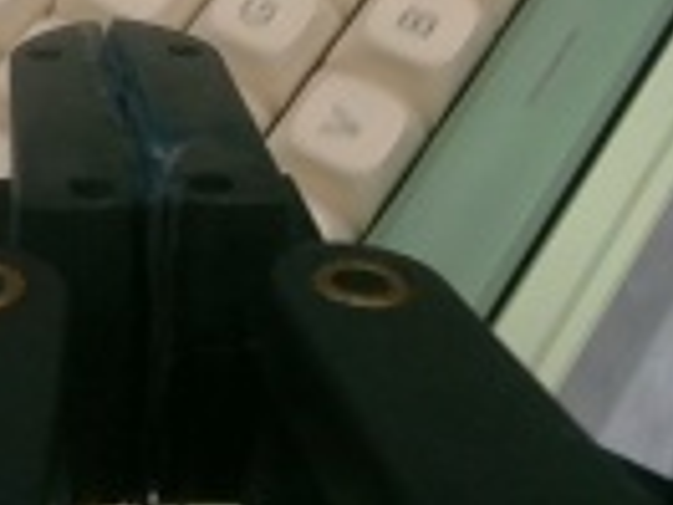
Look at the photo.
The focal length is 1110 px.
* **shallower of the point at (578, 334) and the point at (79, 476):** The point at (79, 476)
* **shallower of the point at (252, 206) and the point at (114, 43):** The point at (252, 206)
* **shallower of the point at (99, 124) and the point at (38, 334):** The point at (38, 334)
